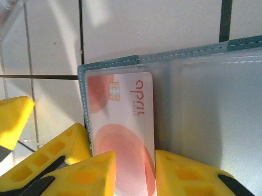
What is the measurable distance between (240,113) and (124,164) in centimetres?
7.0

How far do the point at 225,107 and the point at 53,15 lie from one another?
160 millimetres

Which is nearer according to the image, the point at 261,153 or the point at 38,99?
the point at 261,153

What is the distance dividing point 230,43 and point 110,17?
0.247 ft

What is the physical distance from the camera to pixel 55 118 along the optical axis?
0.169 m

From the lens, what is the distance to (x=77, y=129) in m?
0.124

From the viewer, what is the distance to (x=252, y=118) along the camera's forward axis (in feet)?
0.213

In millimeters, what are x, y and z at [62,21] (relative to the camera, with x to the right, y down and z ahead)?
(-60, -69, 140)

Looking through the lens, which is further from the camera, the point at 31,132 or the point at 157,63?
the point at 31,132

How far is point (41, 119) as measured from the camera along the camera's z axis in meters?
0.190

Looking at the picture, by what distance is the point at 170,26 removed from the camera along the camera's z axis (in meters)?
0.084

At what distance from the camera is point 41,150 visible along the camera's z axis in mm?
107

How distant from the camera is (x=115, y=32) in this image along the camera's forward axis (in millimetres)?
106

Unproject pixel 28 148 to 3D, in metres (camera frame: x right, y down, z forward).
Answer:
(-0.145, 0.069, 0.226)

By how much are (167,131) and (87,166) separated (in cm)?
4.4

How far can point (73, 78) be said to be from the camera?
0.141 metres

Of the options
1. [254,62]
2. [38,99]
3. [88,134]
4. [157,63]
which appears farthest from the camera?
[38,99]
